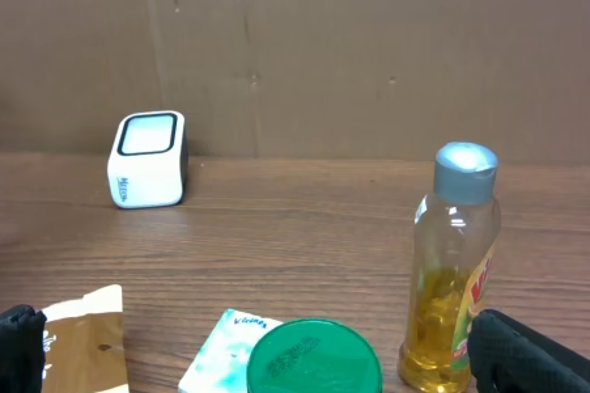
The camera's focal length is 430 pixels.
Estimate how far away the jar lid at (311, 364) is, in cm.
21.0
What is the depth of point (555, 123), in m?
0.54
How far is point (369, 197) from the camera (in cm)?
51.9
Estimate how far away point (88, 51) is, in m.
0.65
